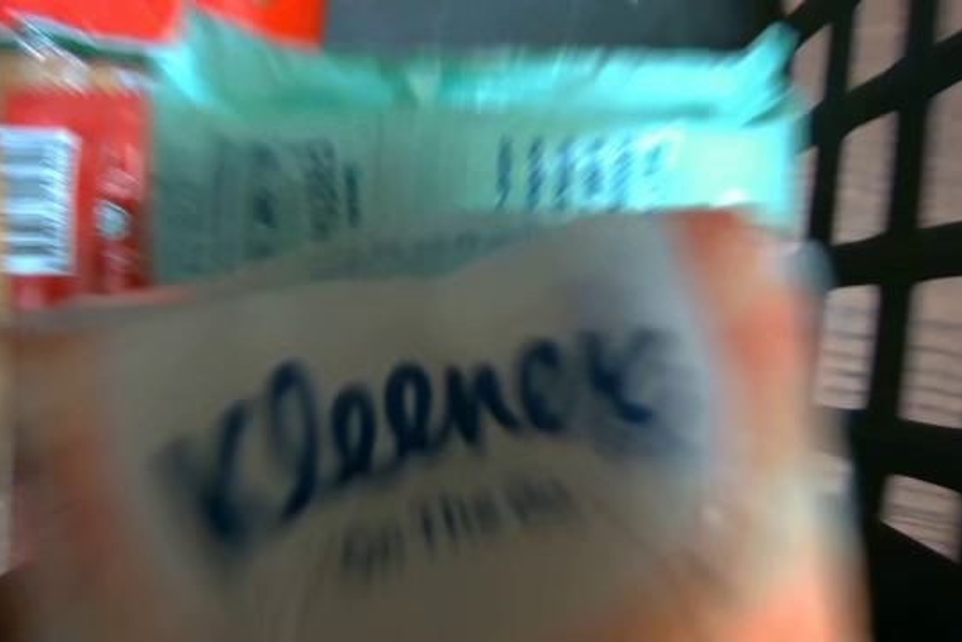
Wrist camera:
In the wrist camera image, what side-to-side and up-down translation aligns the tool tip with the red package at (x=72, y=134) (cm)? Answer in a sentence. The offset is 9.0 centimetres to the left and 5.4 centimetres up.
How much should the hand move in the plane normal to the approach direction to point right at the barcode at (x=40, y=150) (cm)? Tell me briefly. Go 9.7 centimetres to the left and 5.1 centimetres up.
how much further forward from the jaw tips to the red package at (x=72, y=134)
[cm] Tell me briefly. Roughly 6.1 centimetres ahead of the tips.
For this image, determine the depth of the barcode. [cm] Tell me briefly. Looks like 12.6 centimetres.
